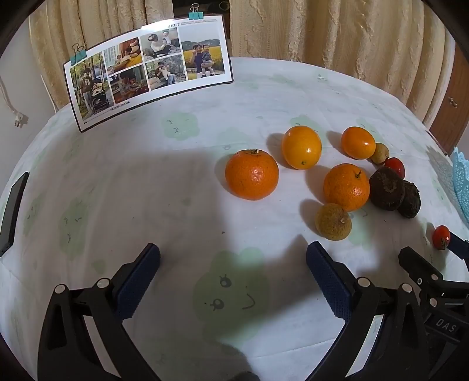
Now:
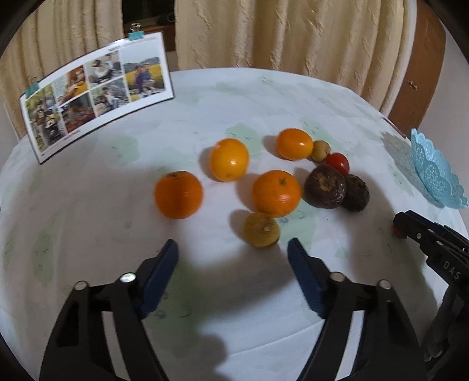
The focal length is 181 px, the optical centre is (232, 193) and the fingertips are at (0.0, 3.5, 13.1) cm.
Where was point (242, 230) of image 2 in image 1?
[315, 220]
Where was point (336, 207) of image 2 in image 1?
[394, 210]
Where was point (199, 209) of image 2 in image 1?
[271, 193]
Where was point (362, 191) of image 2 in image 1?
[415, 199]
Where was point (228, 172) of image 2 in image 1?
[303, 159]
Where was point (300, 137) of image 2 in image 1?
[365, 136]
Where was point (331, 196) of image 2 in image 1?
[392, 198]
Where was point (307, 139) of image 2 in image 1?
[371, 140]
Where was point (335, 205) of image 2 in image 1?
[394, 207]
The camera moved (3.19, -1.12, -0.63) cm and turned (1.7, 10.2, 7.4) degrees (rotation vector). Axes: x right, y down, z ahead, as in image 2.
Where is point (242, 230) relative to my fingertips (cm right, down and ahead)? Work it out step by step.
Match in image 1: (315, 220)
Lens distortion: too large to triangulate
Depth ≈ 14.0 cm
Right of the camera = (x - centre x) · depth / focal length = (242 - 232) · 14.0 / 181 = 0.8 cm
Down from the camera = (y - centre y) · depth / focal length = (230 - 193) · 14.0 / 181 = 2.9 cm
From the fingertips = (right, down, depth) - fingertips = (0.8, 2.9, 14.0) - (0.0, 3.5, 13.1) = (0.8, -0.6, 0.9) cm
Is that point where the fingertips would close? maybe
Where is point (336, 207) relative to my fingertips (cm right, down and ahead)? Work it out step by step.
Match in image 1: (394, 210)
Lens distortion: too large to triangulate
Depth ≈ 14.8 cm
Right of the camera ≈ 9.7 cm
Down from the camera ≈ 1.3 cm
From the fingertips = (right, down, depth) - fingertips = (9.7, 1.3, 14.8) - (0.0, 3.5, 13.1) = (9.7, -2.2, 1.7) cm
Is that point where the fingertips would close? no
